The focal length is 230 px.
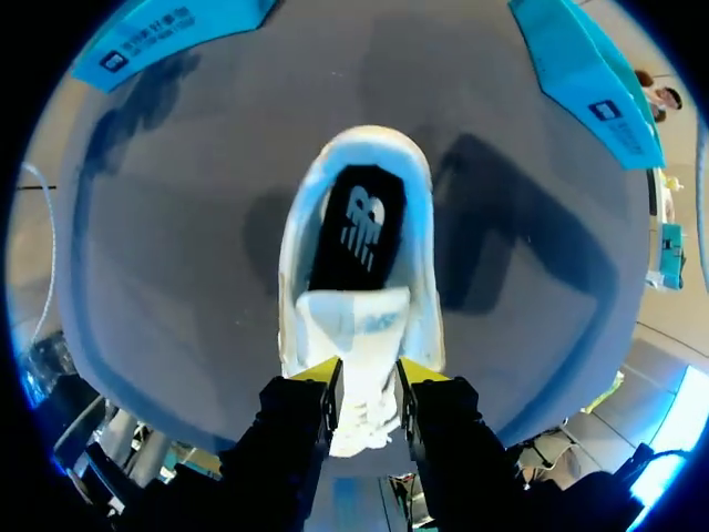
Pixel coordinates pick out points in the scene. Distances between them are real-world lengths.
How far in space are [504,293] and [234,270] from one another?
29.4 centimetres

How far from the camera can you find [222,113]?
16.5 centimetres

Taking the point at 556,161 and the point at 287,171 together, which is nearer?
the point at 287,171

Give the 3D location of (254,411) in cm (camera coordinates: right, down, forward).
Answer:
(-14.6, 17.5, 22.8)

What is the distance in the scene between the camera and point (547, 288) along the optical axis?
25.2 cm

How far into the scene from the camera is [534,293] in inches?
9.81

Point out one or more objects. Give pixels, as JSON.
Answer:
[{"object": "black insole", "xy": [357, 227]}, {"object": "white tongue", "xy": [366, 333]}]

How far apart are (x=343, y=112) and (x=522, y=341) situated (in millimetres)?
349

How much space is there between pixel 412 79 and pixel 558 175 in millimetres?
233

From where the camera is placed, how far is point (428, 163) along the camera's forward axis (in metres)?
0.204

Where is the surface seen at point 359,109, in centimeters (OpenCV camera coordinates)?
(-1.1, -15.8, 18.6)

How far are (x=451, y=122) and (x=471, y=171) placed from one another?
0.057 m

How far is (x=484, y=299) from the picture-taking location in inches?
9.40

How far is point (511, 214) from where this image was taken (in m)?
0.225

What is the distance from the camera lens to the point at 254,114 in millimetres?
172

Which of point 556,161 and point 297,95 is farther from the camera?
point 556,161

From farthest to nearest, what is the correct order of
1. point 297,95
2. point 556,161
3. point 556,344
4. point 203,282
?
point 556,344 > point 556,161 > point 203,282 > point 297,95

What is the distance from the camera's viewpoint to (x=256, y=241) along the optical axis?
0.197m
